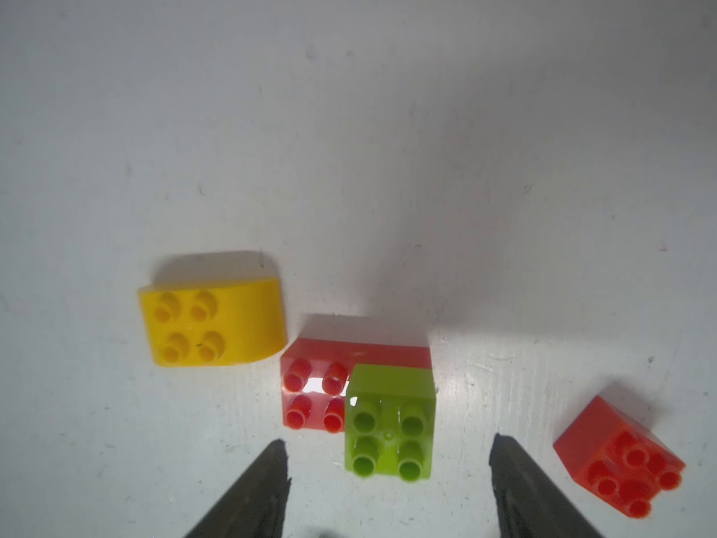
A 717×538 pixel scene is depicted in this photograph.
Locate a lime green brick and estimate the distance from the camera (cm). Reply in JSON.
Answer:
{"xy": [390, 422], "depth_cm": 10.6}

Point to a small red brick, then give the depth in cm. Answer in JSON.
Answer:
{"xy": [618, 466], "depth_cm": 12.1}

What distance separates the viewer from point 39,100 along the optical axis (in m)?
0.133

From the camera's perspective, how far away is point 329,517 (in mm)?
161

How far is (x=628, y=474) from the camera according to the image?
12.0 cm

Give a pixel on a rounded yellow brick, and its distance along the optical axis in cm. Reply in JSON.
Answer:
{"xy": [211, 322], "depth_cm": 12.6}

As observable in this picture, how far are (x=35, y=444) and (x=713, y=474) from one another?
0.349 meters

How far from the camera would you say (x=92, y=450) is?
0.167m

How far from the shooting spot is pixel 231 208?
0.133 m

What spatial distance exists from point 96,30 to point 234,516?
170 mm

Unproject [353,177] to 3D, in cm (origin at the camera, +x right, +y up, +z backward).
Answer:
(-0.2, 3.5, -12.5)

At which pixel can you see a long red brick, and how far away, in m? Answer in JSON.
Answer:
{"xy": [316, 391], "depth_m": 0.126}

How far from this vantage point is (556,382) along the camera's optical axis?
0.134 meters

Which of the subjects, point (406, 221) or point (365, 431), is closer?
point (365, 431)

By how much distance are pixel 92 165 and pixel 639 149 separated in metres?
0.224

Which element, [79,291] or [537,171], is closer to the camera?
[537,171]

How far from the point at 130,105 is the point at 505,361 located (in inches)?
7.54

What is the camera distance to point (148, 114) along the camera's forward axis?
0.129 metres

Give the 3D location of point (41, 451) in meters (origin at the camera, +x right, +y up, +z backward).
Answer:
(-0.179, -0.096, -0.171)

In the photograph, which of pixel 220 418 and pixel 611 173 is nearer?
pixel 611 173

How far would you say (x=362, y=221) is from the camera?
129mm
